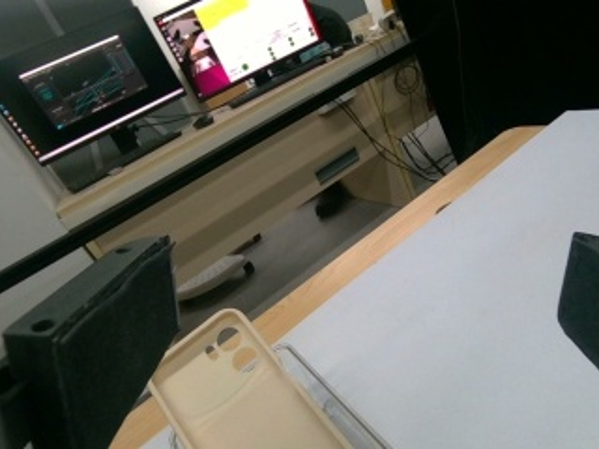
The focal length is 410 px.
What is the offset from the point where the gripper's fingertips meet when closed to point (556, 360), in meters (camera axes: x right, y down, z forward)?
(0.163, 0.089, 0.161)

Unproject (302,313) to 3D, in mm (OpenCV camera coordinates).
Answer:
(4, 108, 492)

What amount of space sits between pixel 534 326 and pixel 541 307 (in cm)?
2.1

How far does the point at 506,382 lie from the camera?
27.7 centimetres

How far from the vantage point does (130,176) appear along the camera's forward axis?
51.50 inches

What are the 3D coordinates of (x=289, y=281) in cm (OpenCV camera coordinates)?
(-4.2, 25.1, 179.3)

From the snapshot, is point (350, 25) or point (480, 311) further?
point (350, 25)

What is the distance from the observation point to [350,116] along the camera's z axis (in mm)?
1610

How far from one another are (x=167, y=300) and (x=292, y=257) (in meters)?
1.890

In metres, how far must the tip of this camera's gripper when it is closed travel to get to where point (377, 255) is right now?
0.428

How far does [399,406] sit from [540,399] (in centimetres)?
9.6

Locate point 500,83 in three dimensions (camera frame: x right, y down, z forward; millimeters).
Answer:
(721, -506, 1403)

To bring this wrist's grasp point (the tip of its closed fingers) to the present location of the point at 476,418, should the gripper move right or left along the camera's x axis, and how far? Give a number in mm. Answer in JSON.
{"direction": "right", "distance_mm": 102}

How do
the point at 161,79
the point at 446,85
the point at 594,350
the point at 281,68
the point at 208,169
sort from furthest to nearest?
the point at 281,68 > the point at 161,79 > the point at 446,85 > the point at 208,169 > the point at 594,350

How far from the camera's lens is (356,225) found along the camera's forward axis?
6.404ft

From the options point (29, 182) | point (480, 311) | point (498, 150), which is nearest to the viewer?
point (480, 311)

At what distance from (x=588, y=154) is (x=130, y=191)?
4.006ft

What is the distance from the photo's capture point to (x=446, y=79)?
1.440 m

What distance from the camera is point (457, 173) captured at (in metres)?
0.624

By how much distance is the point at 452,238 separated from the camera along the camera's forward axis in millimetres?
449

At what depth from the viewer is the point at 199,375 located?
29.5 cm

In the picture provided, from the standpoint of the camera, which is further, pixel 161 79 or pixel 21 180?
pixel 161 79

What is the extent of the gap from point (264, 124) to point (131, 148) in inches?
33.55

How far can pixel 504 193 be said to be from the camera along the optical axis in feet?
1.563

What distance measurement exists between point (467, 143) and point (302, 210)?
3.596 ft

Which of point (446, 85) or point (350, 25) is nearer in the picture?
point (446, 85)

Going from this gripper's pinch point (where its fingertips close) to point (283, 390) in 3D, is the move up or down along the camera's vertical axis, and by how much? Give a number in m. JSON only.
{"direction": "down", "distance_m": 0.108}
